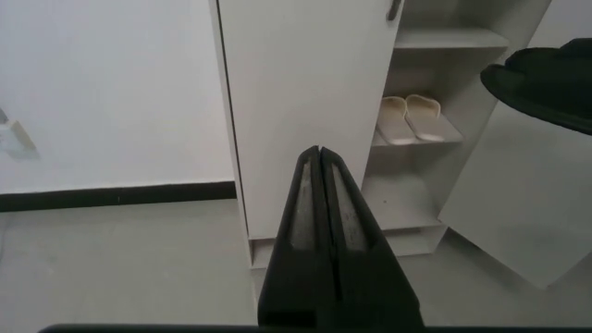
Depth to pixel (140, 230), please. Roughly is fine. 88 cm.
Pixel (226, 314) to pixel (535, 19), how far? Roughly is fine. 85 cm.
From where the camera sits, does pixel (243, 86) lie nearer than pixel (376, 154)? Yes.
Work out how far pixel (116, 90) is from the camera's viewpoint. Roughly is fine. 72 cm.
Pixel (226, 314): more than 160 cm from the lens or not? No.
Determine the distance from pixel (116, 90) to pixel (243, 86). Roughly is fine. 43 cm.
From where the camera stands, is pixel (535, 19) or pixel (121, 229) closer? Pixel (535, 19).
